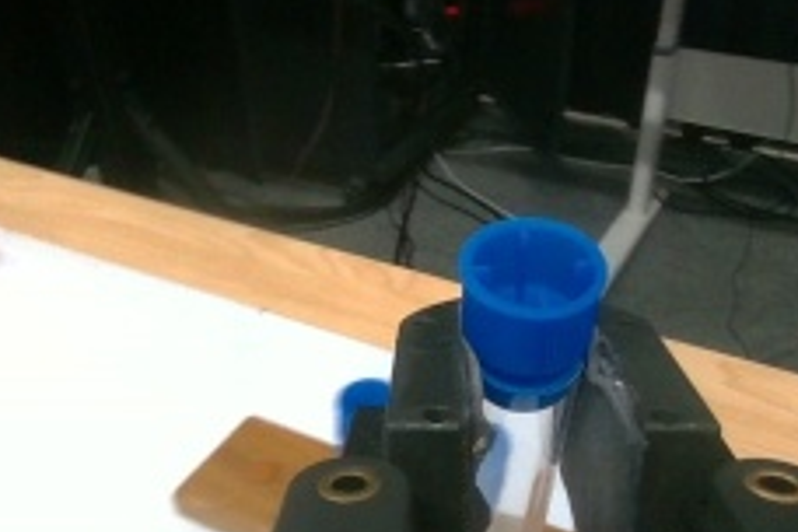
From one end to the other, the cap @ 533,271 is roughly 2.2 cm.
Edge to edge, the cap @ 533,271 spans 1.5 cm.
